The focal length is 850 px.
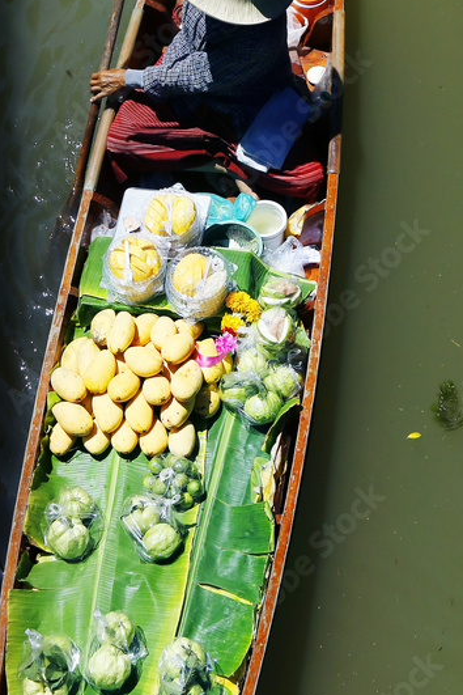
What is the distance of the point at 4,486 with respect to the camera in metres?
4.54

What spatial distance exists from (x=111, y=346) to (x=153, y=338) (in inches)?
7.3

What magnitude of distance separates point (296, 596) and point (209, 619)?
3.56 ft

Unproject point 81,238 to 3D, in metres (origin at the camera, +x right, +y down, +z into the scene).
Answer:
(-0.71, -0.51, 3.98)

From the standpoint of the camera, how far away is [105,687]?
3.25 meters

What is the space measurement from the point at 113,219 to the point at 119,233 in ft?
1.80

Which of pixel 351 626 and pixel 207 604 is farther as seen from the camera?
pixel 351 626

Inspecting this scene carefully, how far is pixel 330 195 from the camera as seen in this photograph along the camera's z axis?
4.13 m

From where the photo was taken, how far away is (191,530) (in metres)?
3.58

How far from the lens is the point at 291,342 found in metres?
3.67

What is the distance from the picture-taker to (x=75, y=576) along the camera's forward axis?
3499mm

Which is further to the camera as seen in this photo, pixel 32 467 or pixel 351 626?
pixel 351 626

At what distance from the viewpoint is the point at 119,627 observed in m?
3.30

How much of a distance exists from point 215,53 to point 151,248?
95cm

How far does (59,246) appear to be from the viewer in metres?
4.94

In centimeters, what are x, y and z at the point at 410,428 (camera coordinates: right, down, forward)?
(99, 45, 476)

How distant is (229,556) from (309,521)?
1145 millimetres

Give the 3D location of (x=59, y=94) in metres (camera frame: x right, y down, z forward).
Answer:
(-1.07, -1.57, 5.25)

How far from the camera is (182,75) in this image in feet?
12.8

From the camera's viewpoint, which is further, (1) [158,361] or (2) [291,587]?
(2) [291,587]

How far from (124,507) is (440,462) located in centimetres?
198
